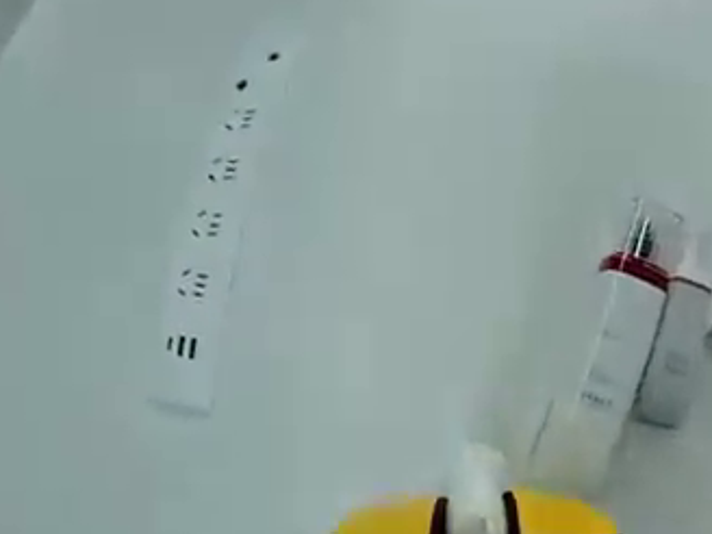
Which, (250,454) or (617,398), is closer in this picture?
(617,398)

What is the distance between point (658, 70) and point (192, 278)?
36.6 cm

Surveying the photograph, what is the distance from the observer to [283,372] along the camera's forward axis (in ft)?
0.885

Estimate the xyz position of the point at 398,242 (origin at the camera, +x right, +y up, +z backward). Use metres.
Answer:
(0.025, 0.015, -0.273)

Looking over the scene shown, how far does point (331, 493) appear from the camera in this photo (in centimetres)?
24.5

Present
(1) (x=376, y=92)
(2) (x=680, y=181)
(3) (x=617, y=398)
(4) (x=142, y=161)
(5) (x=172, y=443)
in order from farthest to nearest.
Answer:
(4) (x=142, y=161) → (1) (x=376, y=92) → (5) (x=172, y=443) → (2) (x=680, y=181) → (3) (x=617, y=398)

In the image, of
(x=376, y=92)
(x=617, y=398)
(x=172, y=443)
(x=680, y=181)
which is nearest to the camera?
(x=617, y=398)

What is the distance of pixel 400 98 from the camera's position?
0.299 m

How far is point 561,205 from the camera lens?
0.255 m

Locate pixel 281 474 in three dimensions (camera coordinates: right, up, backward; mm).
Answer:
(-50, -122, -255)

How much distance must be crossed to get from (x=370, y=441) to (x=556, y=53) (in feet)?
0.953

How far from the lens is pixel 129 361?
0.982 feet

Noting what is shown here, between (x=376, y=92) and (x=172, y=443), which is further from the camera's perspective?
(x=376, y=92)

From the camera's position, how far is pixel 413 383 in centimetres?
25.0

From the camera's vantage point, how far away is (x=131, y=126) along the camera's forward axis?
1.173ft

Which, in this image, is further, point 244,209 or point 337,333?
point 244,209

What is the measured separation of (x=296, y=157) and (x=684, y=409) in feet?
0.942

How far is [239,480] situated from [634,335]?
0.803 feet

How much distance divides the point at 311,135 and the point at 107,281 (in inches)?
7.53

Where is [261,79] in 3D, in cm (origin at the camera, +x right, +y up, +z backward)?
(-7.9, 14.4, -33.3)

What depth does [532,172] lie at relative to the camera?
26.4cm

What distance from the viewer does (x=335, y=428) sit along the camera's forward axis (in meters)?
0.254

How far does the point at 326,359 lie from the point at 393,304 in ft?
0.167
